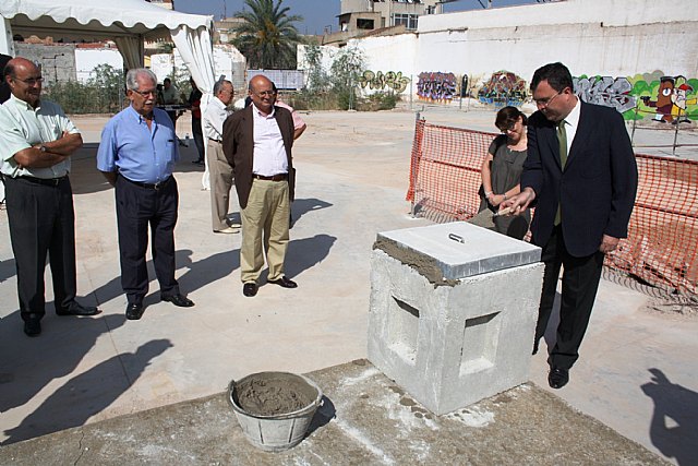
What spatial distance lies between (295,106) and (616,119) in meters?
30.8

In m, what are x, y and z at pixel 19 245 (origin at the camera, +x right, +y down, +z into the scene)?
(-2.46, 0.09, 4.34)

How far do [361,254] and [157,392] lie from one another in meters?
3.39

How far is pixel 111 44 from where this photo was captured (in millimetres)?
39188

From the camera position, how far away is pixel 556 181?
144 inches

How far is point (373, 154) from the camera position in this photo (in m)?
15.8

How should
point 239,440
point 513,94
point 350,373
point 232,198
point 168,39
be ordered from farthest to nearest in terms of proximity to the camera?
point 513,94 > point 168,39 > point 232,198 > point 350,373 > point 239,440

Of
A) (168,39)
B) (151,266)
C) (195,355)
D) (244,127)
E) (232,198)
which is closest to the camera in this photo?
(195,355)

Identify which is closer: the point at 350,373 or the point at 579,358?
the point at 350,373

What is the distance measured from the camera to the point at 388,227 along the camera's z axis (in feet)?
25.8

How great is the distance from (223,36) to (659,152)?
4387 centimetres

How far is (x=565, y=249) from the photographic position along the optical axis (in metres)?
3.70

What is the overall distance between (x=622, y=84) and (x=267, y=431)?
3311 centimetres

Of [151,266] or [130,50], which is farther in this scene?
[130,50]

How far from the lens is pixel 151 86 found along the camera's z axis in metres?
4.45

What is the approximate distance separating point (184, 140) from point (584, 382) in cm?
1495

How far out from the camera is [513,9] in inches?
1448

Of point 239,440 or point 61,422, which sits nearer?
point 239,440

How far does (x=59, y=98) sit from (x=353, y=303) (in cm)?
2440

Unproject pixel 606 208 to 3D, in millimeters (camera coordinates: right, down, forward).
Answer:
(1575, -146, 3555)

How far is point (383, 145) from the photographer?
17.7m

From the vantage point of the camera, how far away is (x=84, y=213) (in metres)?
8.31

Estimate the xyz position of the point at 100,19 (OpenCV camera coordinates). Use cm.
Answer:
(-405, -349, 951)
